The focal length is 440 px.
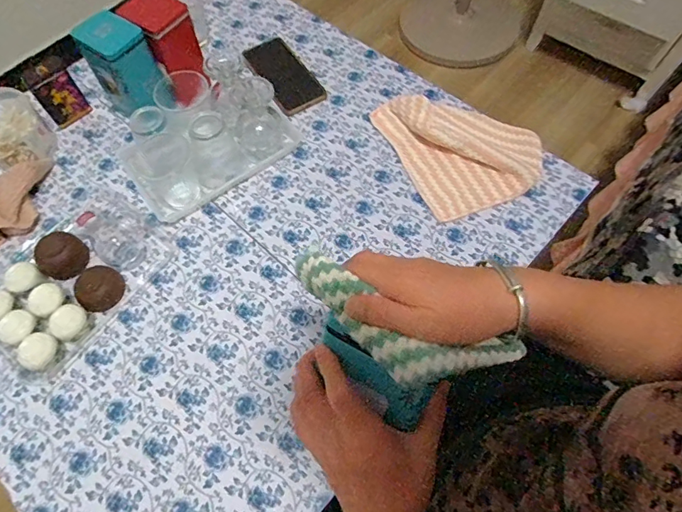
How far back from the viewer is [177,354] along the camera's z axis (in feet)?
1.682

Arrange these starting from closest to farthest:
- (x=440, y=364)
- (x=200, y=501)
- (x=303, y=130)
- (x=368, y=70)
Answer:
(x=440, y=364)
(x=200, y=501)
(x=303, y=130)
(x=368, y=70)

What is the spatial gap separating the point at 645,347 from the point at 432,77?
1.648 metres

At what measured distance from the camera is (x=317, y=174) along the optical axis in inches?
25.23

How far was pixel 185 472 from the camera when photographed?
457mm

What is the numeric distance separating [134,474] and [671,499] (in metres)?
0.460

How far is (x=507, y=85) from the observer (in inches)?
67.92

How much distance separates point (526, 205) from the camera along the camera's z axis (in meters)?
0.623

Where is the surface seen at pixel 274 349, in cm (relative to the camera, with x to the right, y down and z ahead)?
(-8.1, 11.2, 52.0)

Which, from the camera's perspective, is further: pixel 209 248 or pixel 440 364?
pixel 209 248

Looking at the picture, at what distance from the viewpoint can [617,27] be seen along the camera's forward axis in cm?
138.8

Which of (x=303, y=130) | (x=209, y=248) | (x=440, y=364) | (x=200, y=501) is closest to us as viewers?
(x=440, y=364)

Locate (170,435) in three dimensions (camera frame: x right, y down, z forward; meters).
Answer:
(-0.190, 0.200, 0.472)

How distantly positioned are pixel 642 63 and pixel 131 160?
1.579 m

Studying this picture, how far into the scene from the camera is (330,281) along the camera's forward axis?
29.7 centimetres

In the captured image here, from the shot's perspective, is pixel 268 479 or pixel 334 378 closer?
pixel 334 378

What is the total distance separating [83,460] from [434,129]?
0.614 m

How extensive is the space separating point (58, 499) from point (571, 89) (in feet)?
6.003

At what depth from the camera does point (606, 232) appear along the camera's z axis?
78.8cm

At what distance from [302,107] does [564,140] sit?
139.2 cm

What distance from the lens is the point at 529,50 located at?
5.363 feet

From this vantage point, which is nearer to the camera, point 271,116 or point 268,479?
point 268,479

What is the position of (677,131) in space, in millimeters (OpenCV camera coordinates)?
(701, -262, 968)
